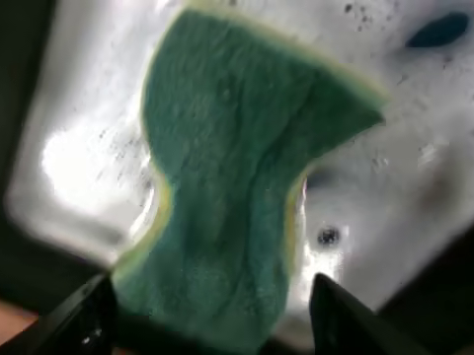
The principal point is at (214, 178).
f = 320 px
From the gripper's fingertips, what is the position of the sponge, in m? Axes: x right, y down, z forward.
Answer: (0.015, -0.058, 0.013)
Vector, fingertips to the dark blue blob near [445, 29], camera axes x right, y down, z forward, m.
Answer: (0.077, -0.082, 0.008)
